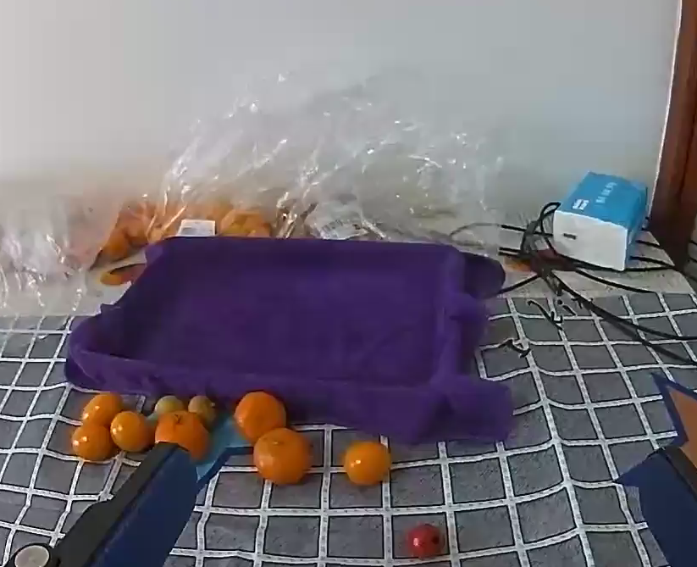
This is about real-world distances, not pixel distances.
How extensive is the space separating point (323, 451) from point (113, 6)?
1.967 feet

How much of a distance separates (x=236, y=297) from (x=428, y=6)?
40.4cm

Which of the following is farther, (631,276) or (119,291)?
(119,291)

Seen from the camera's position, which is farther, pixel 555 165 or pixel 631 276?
pixel 555 165

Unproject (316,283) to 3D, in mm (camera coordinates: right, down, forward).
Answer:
(-34, 0, 545)

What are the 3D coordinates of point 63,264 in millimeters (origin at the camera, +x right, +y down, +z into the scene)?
(-341, -24, 557)

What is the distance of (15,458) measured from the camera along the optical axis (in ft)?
1.23

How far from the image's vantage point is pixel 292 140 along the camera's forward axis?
0.62m

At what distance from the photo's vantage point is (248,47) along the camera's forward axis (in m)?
0.60

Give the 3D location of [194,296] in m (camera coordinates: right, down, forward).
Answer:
(-0.166, 0.013, 0.546)

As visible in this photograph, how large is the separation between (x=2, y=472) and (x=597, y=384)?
20.58 inches

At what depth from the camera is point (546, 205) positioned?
0.63 metres

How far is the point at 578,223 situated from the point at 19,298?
65.3 centimetres

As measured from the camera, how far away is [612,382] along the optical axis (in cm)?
39.4

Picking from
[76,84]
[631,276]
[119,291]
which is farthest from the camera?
[76,84]

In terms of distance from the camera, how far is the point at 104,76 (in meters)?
0.62

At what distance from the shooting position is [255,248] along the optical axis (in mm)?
567

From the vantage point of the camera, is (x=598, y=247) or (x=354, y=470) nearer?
(x=354, y=470)

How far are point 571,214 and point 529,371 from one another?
217mm

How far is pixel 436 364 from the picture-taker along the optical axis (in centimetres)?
40.6

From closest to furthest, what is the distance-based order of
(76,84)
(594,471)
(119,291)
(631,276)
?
(594,471)
(631,276)
(119,291)
(76,84)

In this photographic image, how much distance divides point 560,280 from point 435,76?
29.4cm

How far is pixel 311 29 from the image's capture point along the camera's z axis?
1.916 feet
